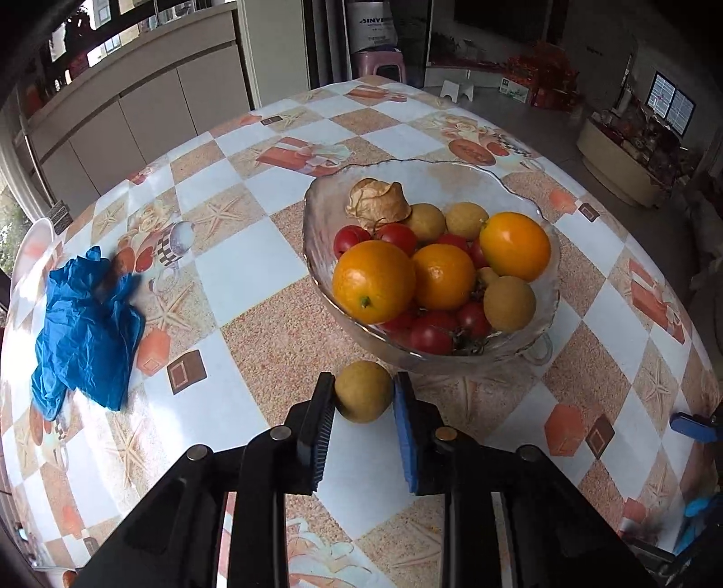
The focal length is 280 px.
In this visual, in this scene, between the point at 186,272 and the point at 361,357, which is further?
the point at 186,272

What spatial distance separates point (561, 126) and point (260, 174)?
2989 millimetres

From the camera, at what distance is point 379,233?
12.7cm

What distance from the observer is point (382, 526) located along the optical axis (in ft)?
0.317

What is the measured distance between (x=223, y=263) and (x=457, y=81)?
8.106ft

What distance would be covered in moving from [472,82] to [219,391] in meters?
2.646

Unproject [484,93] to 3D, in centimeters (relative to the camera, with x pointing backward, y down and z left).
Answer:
(-190.0, -207.4, -115.4)

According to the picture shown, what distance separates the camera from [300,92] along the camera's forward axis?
0.991m

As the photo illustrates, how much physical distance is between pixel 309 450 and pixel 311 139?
0.279m

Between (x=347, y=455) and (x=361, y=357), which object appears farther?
(x=361, y=357)

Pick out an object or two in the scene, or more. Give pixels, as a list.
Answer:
- glass fruit bowl [316,235]

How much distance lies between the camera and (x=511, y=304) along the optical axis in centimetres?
10.1

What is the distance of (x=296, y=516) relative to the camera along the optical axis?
0.321ft

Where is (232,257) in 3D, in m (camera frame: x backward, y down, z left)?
(-0.168, -0.034, 0.087)

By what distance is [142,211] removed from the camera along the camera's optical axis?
0.201 m

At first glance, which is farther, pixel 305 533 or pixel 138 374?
pixel 138 374

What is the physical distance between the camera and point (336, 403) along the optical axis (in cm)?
10.7

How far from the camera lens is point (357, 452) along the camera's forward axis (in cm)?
11.4
